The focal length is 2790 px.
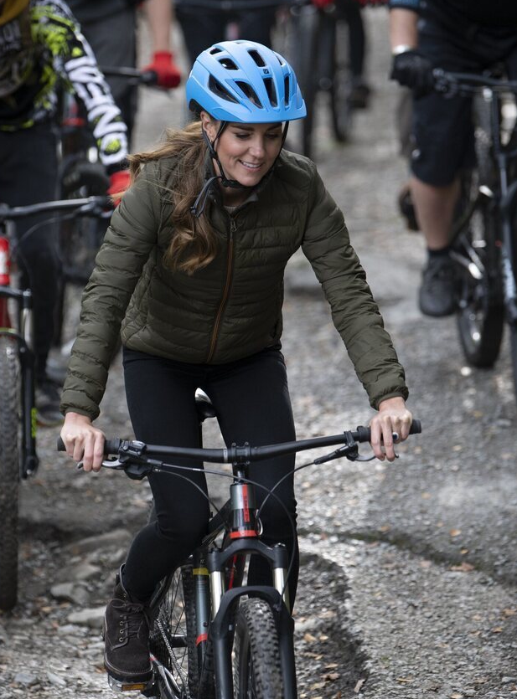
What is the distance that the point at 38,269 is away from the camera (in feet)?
40.8

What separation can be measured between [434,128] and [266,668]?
7.40 metres

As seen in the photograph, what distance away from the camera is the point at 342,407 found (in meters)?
14.6

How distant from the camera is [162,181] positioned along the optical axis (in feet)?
25.4

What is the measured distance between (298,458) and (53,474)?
132cm

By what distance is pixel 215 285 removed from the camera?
25.8 ft

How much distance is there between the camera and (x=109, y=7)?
15797mm

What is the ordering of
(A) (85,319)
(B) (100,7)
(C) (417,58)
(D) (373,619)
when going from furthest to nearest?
(B) (100,7) > (C) (417,58) > (D) (373,619) > (A) (85,319)

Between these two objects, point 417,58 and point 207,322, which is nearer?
point 207,322

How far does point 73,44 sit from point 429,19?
2181 millimetres

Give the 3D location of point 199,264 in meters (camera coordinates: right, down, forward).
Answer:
(-0.16, -0.23, 7.67)

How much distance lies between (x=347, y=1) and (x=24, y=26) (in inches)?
450

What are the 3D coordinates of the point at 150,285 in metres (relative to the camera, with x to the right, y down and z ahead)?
(-0.31, -0.19, 8.07)

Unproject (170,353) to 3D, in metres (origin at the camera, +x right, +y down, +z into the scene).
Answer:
(-0.26, 0.01, 8.11)

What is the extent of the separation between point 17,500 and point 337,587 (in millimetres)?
1307

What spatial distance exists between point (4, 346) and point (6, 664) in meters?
1.48

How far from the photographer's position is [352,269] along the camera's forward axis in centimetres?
790

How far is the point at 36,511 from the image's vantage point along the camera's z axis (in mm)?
12797

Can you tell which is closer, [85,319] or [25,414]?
[85,319]

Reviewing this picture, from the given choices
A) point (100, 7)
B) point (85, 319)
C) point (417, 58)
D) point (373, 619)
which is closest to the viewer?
point (85, 319)

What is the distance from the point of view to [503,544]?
11332 mm

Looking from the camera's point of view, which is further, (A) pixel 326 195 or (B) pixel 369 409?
(B) pixel 369 409

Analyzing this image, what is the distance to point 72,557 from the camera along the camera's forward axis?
1205 cm
